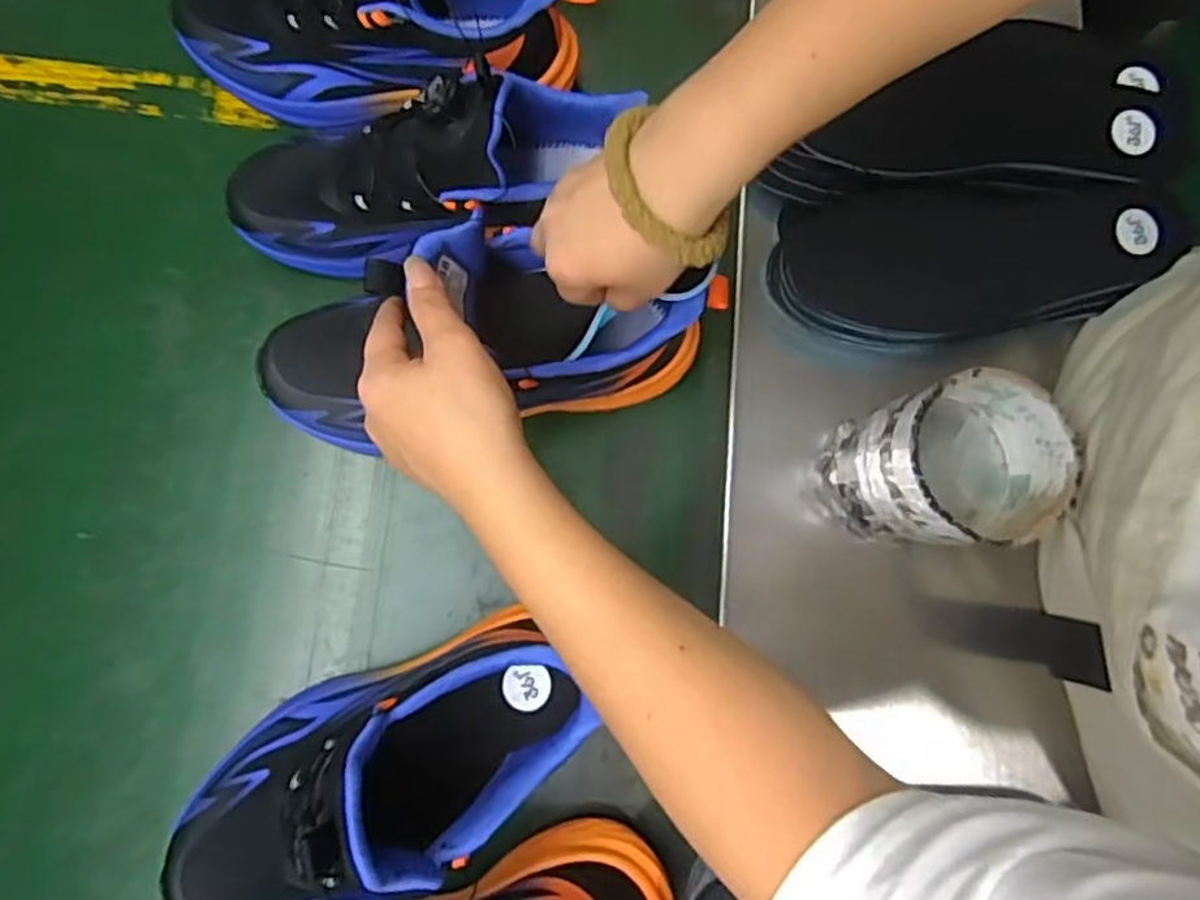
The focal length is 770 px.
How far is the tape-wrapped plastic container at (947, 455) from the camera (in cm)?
41.2
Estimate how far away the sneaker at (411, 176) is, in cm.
45.6
